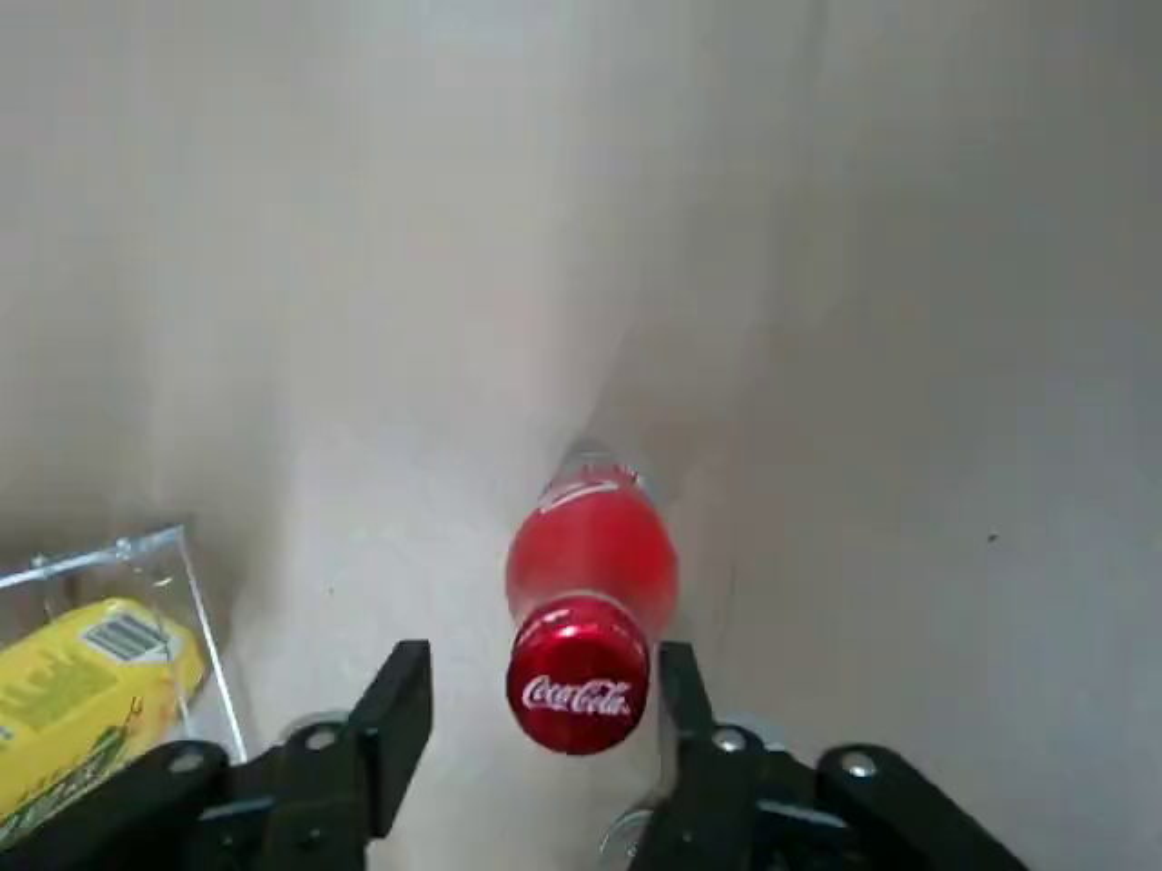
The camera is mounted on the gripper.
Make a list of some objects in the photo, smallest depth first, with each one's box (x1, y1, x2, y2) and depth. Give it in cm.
- red coca-cola bottle: [507, 441, 677, 755], 16.5 cm
- yellow snack package: [0, 599, 203, 849], 26.2 cm

